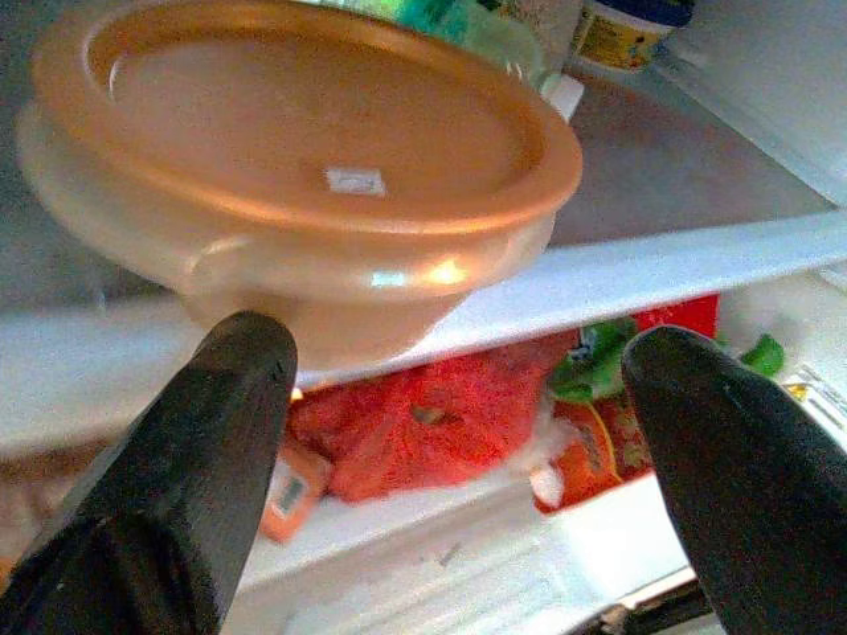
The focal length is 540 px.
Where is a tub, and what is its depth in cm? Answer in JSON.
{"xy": [306, 172], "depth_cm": 11.3}
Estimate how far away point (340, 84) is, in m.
0.148
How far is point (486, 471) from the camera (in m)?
0.333
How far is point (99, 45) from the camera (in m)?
0.115
